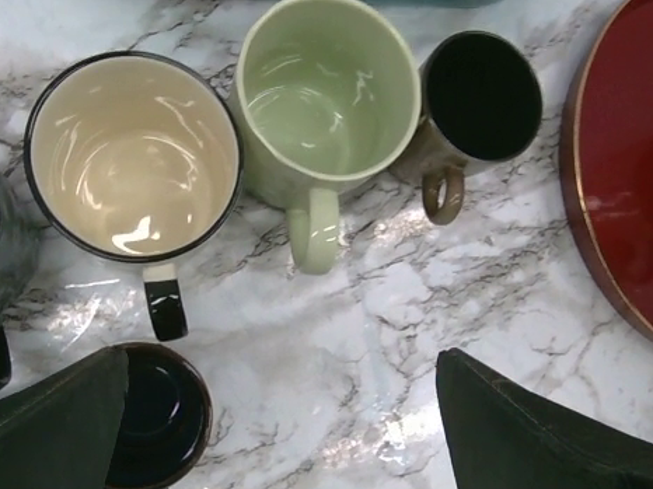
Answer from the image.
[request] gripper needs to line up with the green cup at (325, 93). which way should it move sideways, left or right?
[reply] right
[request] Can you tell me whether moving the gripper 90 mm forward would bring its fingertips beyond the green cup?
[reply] no
